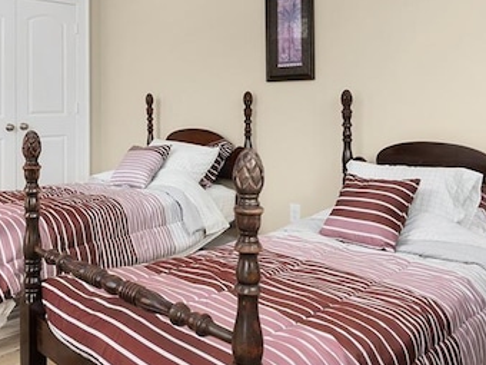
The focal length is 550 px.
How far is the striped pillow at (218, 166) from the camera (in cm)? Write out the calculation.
Opposite edges: (227, 140), (201, 186)
True size ≈ 39.3 cm
Size in the image = √((227 - 201)² + (186 - 140)²) = 53 px
Distance = focal length × true size / size in the image = 550 × 39.3 / 53 = 407.8 cm
